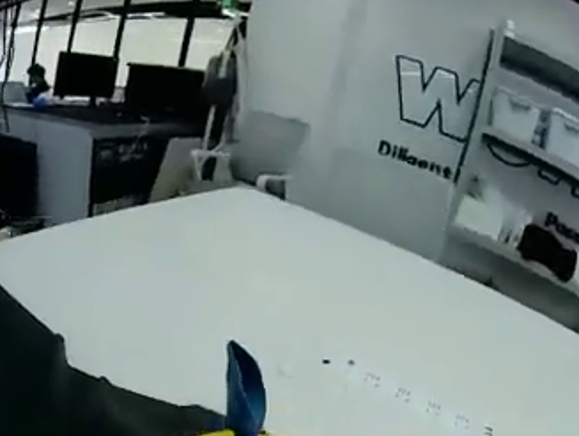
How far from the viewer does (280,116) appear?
7.903ft

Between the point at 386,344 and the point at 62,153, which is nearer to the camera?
the point at 386,344

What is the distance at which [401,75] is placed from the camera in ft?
7.760

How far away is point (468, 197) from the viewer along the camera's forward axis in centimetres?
181.2

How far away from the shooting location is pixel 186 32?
3.328 meters

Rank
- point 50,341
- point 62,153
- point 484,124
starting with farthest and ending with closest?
point 62,153 → point 484,124 → point 50,341

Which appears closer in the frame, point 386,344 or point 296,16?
point 386,344

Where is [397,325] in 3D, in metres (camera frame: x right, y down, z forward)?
(0.169, 0.158, 0.540)

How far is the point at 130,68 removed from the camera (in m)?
3.341

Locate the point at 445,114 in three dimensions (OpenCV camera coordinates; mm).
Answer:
(1057, -708, 2306)

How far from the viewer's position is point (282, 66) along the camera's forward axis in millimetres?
2352

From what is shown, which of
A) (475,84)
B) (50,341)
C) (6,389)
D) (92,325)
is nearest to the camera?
(6,389)

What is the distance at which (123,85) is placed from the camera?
11.609ft

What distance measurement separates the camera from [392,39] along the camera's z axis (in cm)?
233.2

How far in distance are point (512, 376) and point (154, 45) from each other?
402.8cm

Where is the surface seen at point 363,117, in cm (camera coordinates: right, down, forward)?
(52.5, -69.4, 250.5)

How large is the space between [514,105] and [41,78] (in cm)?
451.7

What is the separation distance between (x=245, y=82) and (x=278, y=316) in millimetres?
2189

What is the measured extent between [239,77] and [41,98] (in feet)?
4.554

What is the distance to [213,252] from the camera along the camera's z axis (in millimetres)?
608

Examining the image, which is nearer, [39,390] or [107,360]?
[39,390]

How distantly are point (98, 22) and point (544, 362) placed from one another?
16.200 feet

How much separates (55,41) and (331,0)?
3.930m
